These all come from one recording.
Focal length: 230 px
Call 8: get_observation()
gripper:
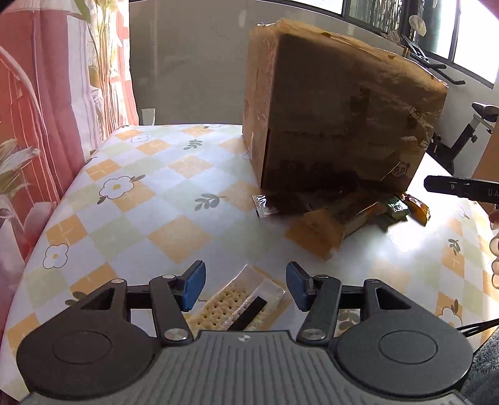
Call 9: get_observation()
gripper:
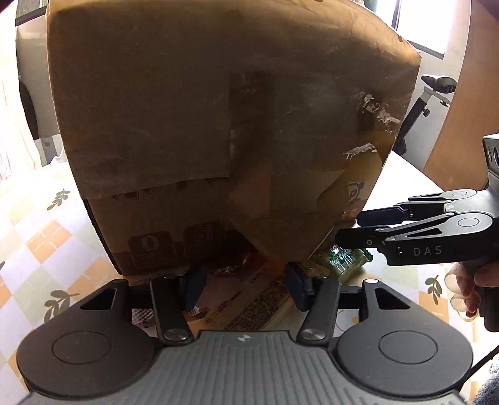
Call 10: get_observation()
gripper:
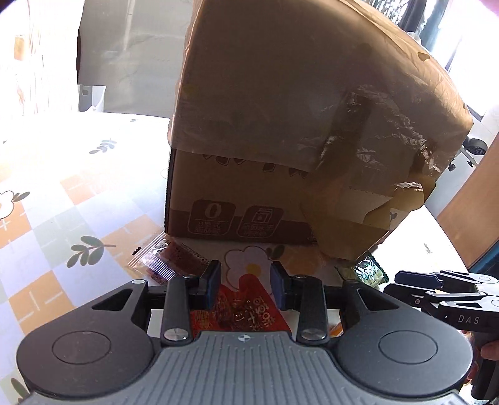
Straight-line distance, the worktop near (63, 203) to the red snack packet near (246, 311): 21.3 cm.
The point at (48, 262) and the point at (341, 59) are 26.4 cm apart.
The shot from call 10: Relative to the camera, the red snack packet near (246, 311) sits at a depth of 18.0 cm.
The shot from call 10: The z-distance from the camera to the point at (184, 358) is 5.0 cm.
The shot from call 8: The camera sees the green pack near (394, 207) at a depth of 30.2 cm.
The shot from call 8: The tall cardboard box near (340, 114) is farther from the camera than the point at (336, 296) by 17.0 cm.
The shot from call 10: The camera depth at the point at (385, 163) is 16.9 cm.
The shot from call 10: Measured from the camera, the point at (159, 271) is 18.1 cm away.
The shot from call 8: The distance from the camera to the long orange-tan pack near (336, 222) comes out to 25.5 cm.
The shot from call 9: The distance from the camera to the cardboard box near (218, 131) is 13.0 cm.
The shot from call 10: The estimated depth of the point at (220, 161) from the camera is 15.3 cm.
